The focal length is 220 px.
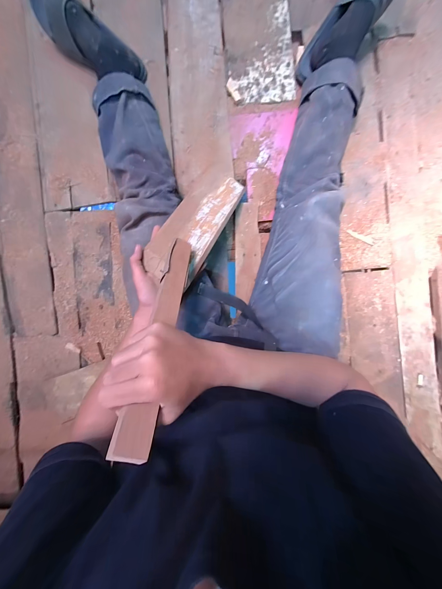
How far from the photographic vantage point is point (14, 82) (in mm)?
614

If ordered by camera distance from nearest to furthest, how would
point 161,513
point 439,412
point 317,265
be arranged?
point 161,513, point 317,265, point 439,412

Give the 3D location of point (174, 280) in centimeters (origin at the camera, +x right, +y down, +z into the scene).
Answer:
(-7.1, -2.1, 34.0)

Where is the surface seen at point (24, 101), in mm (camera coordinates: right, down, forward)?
(-535, -526, 612)

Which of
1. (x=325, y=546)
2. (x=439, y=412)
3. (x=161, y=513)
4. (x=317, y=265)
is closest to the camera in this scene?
(x=325, y=546)

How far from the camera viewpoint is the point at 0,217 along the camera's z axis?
2.038 ft

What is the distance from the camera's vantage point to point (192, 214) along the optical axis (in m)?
0.475

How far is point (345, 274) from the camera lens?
0.617 meters

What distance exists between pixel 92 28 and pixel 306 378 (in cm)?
85.4

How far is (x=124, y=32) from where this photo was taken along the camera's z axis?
616 mm

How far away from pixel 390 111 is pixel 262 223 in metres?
0.449

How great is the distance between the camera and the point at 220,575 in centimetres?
15.2

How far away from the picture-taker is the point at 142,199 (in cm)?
46.8

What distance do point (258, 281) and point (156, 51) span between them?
27.32 inches

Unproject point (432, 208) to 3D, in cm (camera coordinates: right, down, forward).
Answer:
(57.1, -23.3, 60.5)

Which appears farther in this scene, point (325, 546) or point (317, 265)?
point (317, 265)

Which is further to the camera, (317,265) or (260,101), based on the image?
(260,101)

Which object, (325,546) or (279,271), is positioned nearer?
(325,546)

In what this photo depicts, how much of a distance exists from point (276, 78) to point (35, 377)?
3.521ft

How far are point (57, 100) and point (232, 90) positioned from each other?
483 millimetres

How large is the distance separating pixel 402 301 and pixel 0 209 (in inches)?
44.48

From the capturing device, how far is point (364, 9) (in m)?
0.488

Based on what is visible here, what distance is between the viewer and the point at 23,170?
2.026 feet
